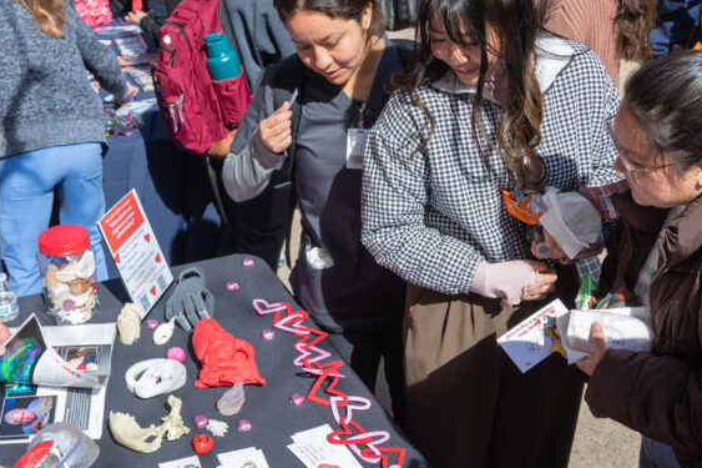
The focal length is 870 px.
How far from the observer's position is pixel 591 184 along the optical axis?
2311 mm

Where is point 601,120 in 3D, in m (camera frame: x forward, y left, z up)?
(2.33, -0.64, 0.29)

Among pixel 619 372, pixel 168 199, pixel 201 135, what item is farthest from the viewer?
pixel 168 199

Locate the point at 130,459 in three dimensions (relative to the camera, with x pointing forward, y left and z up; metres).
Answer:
(1.98, 0.51, -0.52)

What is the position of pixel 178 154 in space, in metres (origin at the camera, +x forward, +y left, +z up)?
(4.02, 0.81, 0.37)

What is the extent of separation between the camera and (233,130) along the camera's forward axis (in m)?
3.43

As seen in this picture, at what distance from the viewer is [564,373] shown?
2377 millimetres

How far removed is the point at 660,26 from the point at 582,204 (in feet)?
9.21

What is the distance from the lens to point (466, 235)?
7.51 feet

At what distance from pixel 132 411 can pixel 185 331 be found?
1.14 ft

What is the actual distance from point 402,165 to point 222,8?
4.76 ft

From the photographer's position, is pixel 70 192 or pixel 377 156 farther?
pixel 70 192

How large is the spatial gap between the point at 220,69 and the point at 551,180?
1.44 m

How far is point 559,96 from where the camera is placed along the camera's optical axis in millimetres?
2272

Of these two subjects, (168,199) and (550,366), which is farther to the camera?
(168,199)

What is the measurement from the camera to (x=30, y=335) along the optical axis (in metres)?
2.37

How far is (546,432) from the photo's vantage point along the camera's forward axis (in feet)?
8.06

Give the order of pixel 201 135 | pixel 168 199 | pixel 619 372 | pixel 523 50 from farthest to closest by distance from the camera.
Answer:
pixel 168 199 > pixel 201 135 > pixel 523 50 > pixel 619 372

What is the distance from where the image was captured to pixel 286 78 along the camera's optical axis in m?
2.63

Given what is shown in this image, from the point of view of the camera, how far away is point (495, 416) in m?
2.46

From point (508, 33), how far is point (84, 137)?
191cm

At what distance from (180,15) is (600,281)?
6.19 feet

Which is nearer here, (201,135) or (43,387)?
(43,387)
